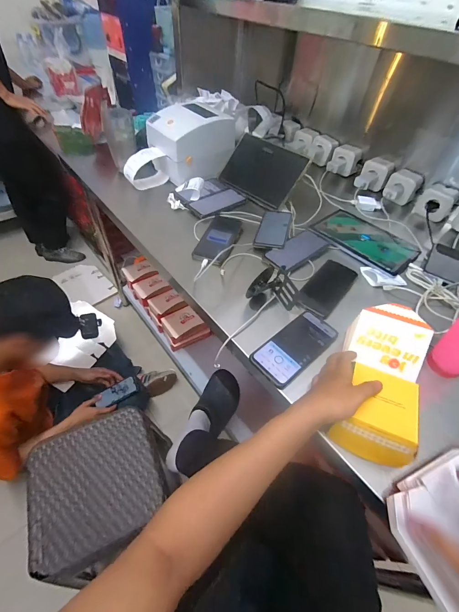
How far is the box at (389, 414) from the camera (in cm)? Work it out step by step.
Edge pixels: (396, 305), (369, 462)
Actual span parallel to the image plane ~ 24.6 cm
Span in pixels = sqrt((396 - 369)**2 + (462 - 305)**2) = 159 px
Focal length ~ 280 px
Depth = focal length * actual span / span in pixels = 280 * 24.6 / 159 = 43.3 cm
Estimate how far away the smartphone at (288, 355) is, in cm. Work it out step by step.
Edge pixels: (264, 375), (323, 320)
Actual span parallel to the image plane ~ 14.6 cm
Span in pixels = sqrt((323 - 264)**2 + (375 - 320)**2) = 81 px
Depth = focal length * actual span / span in pixels = 280 * 14.6 / 81 = 50.5 cm
